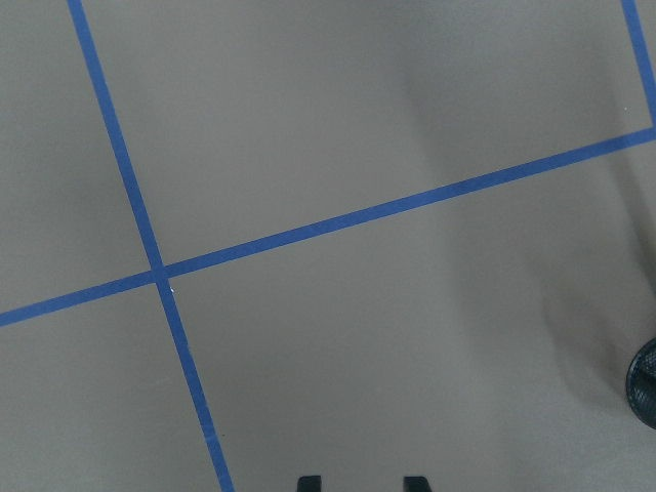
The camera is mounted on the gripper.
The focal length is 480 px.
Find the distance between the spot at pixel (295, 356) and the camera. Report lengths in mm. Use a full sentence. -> Relative to the camera, the spot at pixel (295, 356) sits at a depth of 376 millimetres.
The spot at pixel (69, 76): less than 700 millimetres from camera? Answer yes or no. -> yes
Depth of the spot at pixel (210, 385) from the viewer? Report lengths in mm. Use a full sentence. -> The spot at pixel (210, 385) appears at a camera distance of 378 millimetres.
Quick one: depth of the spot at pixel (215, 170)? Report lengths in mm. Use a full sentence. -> The spot at pixel (215, 170) is at a depth of 365 millimetres.
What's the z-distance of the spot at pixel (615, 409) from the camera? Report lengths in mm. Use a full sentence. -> The distance between the camera and the spot at pixel (615, 409) comes out to 379 millimetres.
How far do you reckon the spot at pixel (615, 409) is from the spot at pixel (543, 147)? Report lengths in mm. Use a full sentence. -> The 3D distance between the spot at pixel (615, 409) and the spot at pixel (543, 147) comes to 217 millimetres.
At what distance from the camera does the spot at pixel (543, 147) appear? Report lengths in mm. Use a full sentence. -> The distance between the lens and the spot at pixel (543, 147) is 364 millimetres.
